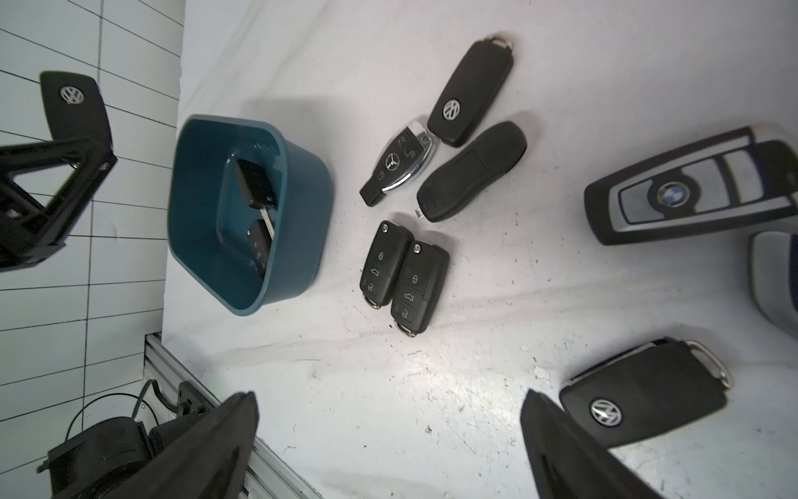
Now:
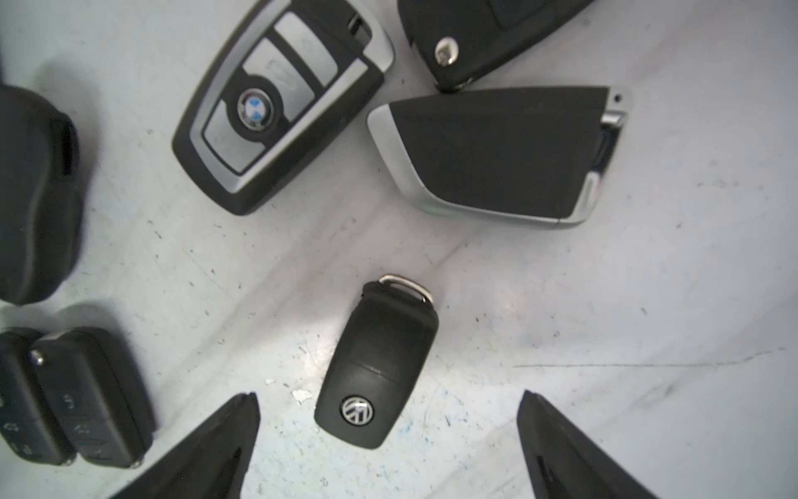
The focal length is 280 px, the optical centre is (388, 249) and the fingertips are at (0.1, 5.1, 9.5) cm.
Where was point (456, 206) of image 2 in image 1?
out of view
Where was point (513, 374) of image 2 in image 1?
out of view
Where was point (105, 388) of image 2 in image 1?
[435, 285]
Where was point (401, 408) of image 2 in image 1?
[643, 439]
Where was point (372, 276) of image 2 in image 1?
[669, 333]
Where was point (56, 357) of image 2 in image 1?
[426, 255]
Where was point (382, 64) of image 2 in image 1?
out of view
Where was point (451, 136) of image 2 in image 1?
out of view
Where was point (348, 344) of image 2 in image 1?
[631, 365]
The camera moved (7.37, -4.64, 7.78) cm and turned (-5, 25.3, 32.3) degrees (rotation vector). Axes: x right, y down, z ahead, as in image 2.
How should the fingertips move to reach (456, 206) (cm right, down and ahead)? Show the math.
Same point in image 1: out of view, so can't triangulate
Depth ≈ 9.2 cm
Right of the camera = (x - centre x) * depth / focal length = (456 - 388) * 9.2 / 280 = 2.2 cm
Down from the camera = (y - centre y) * depth / focal length = (206 - 249) * 9.2 / 280 = -1.4 cm
From the fingertips = (right, down, depth) - fingertips = (2.2, -1.4, 9.2) - (0.1, 5.1, 9.5) = (2.1, -6.5, -0.3) cm
Between the fingers? no
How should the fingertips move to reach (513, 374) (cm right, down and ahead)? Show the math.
Same point in image 1: out of view, so can't triangulate
Depth ≈ 11.8 cm
Right of the camera ≈ 5.3 cm
Down from the camera ≈ 4.9 cm
From the fingertips = (right, down, depth) - fingertips = (5.3, 4.9, 11.8) - (0.1, 5.1, 9.5) = (5.2, -0.2, 2.3) cm
Between the fingers? no
